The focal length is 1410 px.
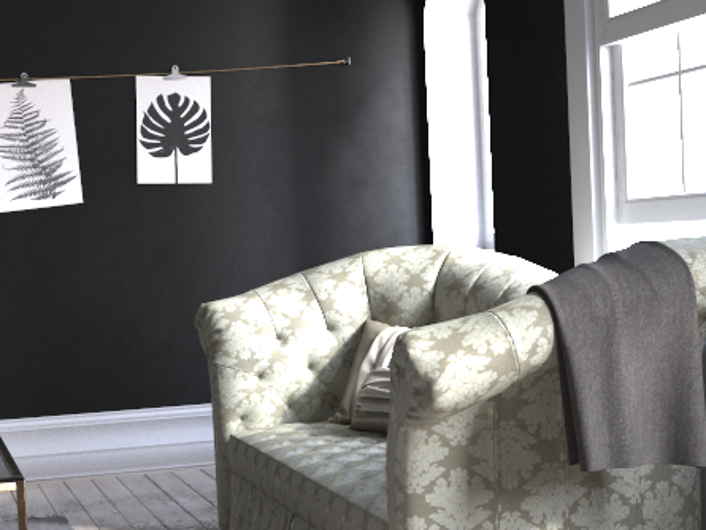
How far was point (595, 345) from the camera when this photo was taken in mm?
3453

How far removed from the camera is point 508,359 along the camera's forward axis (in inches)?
134

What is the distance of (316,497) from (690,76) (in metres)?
2.15

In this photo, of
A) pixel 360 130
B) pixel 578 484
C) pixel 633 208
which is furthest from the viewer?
pixel 360 130

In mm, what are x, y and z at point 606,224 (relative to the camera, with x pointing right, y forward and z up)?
(1022, 5744, 161)

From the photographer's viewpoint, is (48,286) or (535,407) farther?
(48,286)

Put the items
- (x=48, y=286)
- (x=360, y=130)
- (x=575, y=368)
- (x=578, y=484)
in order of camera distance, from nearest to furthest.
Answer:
(x=575, y=368) → (x=578, y=484) → (x=48, y=286) → (x=360, y=130)

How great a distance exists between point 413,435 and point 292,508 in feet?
4.13

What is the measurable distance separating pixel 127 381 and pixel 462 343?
4.31m

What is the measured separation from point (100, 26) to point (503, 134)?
2.20 metres

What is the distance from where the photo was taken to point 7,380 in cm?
724

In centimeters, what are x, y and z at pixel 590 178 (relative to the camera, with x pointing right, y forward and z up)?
(97, 579, 35)

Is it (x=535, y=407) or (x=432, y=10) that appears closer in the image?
(x=535, y=407)

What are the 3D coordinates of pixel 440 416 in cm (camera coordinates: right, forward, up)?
(21, 343, -37)

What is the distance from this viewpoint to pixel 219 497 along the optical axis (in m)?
5.72

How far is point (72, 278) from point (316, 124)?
1.58 meters

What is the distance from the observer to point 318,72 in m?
7.75

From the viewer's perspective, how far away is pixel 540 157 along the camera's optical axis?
258 inches

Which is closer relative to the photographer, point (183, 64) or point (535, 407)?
point (535, 407)

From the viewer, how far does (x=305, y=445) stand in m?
5.01

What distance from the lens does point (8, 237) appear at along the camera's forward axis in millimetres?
7238

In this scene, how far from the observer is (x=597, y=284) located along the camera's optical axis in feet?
11.5

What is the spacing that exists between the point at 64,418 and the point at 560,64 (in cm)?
314
